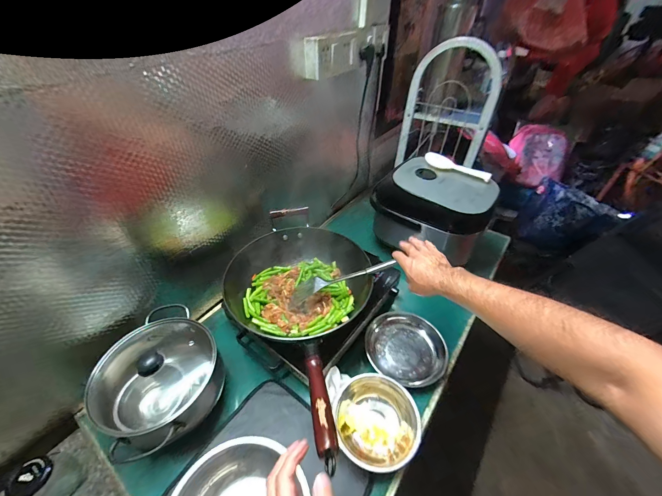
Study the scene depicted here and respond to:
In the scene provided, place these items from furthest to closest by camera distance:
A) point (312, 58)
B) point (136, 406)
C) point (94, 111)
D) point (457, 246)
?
point (457, 246) > point (312, 58) > point (136, 406) > point (94, 111)

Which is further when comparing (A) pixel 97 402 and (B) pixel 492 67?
(B) pixel 492 67

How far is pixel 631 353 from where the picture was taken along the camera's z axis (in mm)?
265

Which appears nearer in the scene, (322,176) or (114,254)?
(114,254)

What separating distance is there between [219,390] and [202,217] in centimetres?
38.2

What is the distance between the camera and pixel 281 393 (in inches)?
24.74

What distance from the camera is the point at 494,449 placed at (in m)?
1.298

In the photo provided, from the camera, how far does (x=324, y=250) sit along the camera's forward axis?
0.810 metres

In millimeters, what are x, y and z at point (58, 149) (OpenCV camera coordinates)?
(-392, -142, 413)

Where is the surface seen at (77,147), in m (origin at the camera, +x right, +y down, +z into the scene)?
(-0.379, -0.150, 0.429)

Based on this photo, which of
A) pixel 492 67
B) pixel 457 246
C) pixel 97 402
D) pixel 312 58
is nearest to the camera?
pixel 97 402

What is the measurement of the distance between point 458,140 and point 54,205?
119.4cm

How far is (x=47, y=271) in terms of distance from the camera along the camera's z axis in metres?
0.468

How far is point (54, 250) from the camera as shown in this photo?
463 mm

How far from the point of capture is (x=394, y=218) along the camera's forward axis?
87.7 centimetres

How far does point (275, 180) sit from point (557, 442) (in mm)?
1596

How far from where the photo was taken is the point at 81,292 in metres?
0.521

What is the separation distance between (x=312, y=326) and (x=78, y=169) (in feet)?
1.645

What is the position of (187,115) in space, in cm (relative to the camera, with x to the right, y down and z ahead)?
(-27.1, -25.1, 54.3)

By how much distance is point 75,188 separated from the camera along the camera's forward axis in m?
0.449

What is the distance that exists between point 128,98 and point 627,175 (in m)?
2.294

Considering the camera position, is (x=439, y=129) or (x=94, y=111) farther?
(x=439, y=129)

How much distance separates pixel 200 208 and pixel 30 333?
1.203ft
